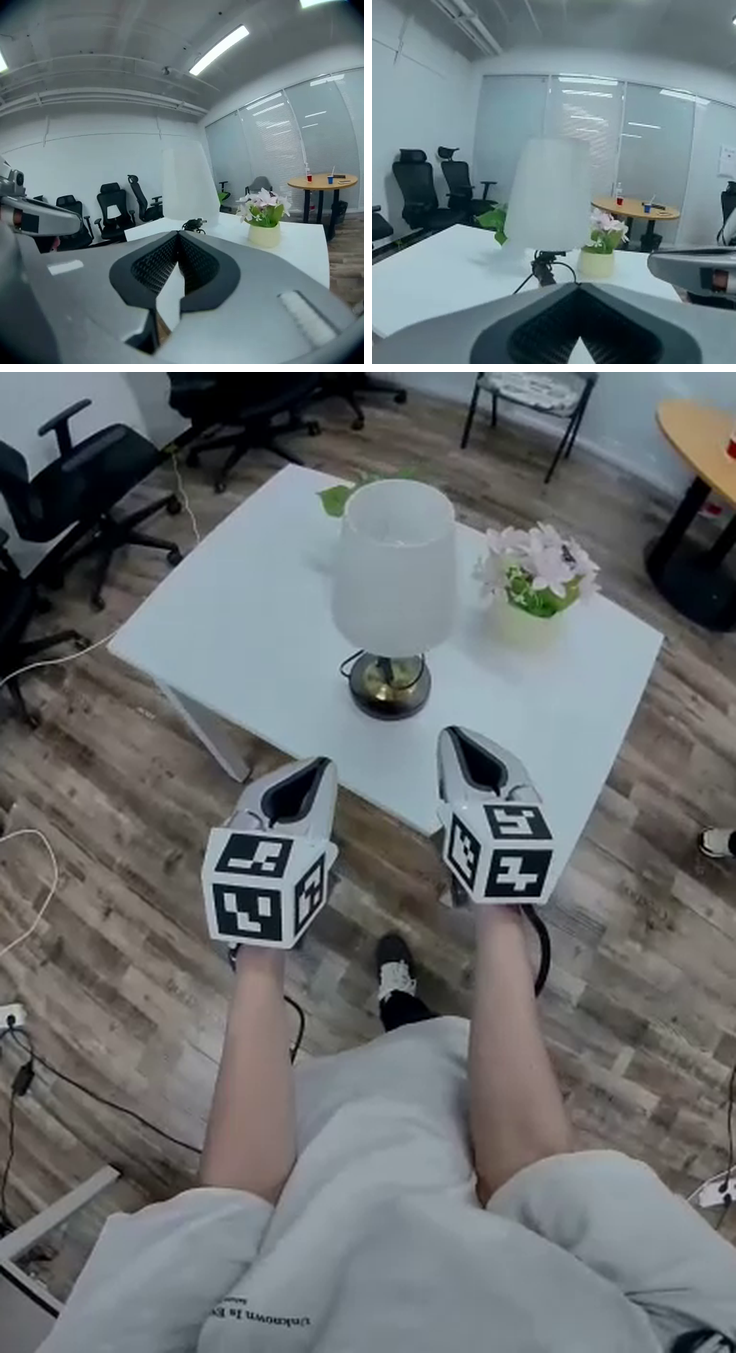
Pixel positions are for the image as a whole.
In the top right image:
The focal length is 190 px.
breadth of the table lamp at (546, 197) = 127 mm
the table lamp at (546, 197) range from camera = 265 mm
